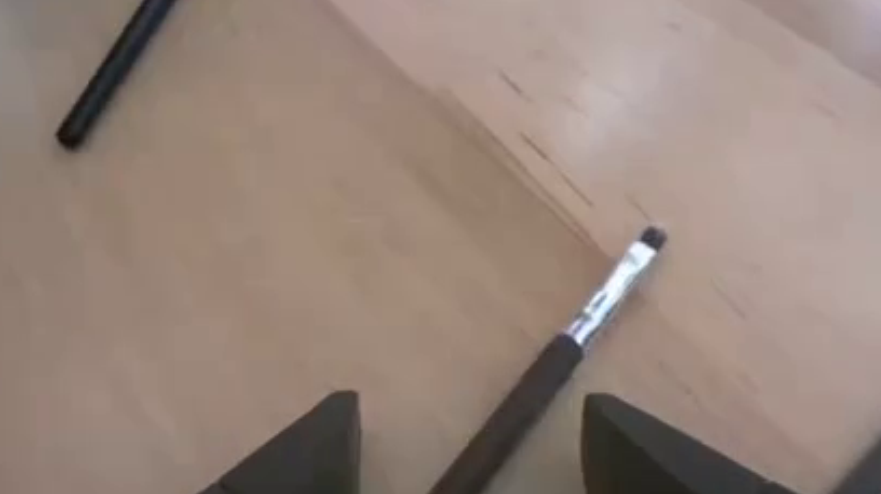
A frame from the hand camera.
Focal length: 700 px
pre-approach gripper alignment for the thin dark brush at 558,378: right 1.5 cm and up 0.1 cm
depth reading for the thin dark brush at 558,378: 12.2 cm
